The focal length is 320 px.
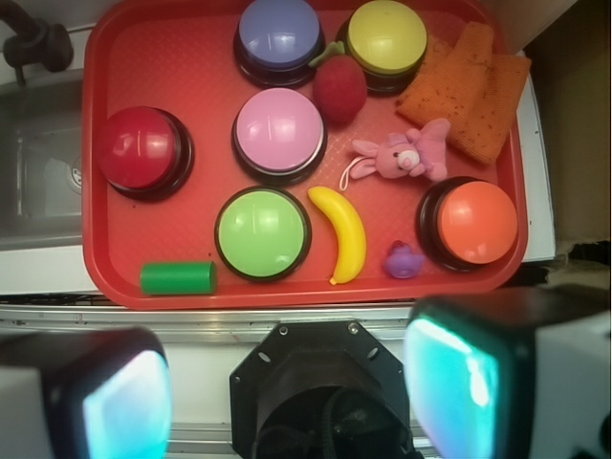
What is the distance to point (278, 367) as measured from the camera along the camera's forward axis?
0.852 feet

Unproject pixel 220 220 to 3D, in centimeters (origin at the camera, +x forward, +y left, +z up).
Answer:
(26.9, 6.0, 1.2)

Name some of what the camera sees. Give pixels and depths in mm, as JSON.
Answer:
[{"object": "red plush ball", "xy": [341, 88], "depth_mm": 264}, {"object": "banana", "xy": [344, 229], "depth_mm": 277}, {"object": "red tray", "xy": [192, 87], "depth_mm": 302}, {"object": "pink plush toy", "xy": [407, 155], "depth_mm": 263}, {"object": "orange button", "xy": [477, 222], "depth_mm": 264}, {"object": "yellow button", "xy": [387, 36], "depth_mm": 271}]

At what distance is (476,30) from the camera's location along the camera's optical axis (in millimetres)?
276

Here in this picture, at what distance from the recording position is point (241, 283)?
0.957ft

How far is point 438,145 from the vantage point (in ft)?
0.897

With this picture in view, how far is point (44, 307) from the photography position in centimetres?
29.8

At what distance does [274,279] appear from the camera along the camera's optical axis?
28.7 centimetres

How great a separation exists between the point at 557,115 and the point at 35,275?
0.553 meters

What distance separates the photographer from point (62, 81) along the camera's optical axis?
12.14 inches

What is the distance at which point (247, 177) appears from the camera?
0.978ft

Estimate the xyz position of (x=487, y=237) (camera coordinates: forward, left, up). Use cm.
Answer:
(26.4, -16.9, -0.3)

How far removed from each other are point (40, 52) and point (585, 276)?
0.587 meters

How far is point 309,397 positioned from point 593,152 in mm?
328

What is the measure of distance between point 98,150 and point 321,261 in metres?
0.229
